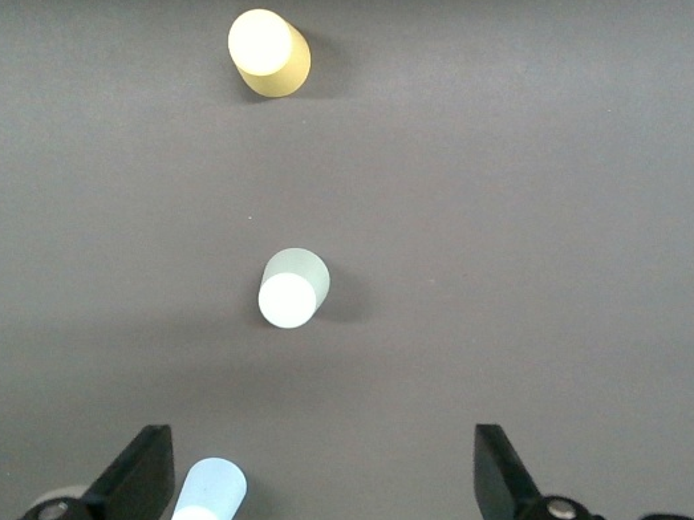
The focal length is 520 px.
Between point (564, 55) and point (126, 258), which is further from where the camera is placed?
point (126, 258)

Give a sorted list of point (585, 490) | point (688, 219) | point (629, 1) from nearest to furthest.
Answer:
point (629, 1) → point (688, 219) → point (585, 490)

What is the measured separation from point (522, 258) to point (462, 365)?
14.3cm

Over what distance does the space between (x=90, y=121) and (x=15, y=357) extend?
29.9 centimetres

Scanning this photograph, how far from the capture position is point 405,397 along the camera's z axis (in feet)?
2.008

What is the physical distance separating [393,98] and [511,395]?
37.0cm

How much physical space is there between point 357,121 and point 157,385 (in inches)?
15.32

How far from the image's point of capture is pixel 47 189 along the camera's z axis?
0.571 metres

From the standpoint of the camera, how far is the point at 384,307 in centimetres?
59.1

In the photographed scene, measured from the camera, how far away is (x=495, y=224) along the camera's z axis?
0.569 m

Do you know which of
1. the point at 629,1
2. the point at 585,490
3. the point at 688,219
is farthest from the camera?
the point at 585,490

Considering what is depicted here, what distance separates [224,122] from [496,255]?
0.333 meters

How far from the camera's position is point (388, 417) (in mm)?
618

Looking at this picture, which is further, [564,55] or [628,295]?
[628,295]

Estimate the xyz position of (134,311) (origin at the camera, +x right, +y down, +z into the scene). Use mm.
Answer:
(-248, 60, 597)

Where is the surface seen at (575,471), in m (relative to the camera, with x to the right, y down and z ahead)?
(0.282, 0.261, 0.628)

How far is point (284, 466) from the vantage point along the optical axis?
634 mm

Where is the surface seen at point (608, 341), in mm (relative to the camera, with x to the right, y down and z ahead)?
(304, 95, 593)

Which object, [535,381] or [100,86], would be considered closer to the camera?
[100,86]

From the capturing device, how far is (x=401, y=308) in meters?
0.590

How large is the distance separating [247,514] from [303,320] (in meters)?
0.311

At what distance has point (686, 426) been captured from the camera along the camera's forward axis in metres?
0.612

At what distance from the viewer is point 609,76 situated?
536mm
